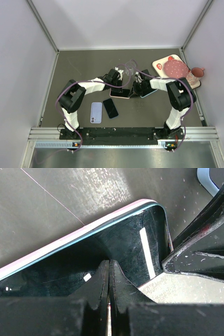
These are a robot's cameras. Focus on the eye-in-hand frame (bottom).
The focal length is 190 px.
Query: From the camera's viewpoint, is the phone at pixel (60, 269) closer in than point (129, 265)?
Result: Yes
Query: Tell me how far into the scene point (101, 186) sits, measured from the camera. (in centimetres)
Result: 14.4 centimetres
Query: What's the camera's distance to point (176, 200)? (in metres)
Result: 0.176 metres
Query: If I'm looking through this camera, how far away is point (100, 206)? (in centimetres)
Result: 14.9 centimetres
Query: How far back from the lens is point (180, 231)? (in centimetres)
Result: 19.0 centimetres
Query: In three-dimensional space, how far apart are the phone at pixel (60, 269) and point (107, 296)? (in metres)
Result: 0.069 metres
